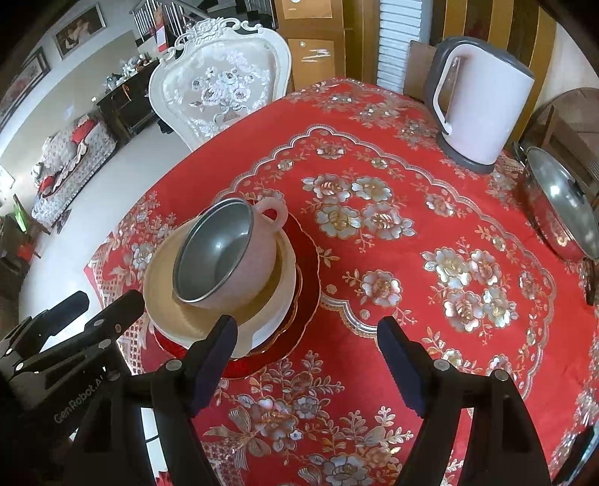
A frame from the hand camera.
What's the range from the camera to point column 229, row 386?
22.2cm.
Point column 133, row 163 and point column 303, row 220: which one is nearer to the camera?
Point column 303, row 220.
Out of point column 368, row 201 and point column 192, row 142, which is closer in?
Point column 368, row 201.
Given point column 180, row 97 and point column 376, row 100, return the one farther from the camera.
Point column 180, row 97.
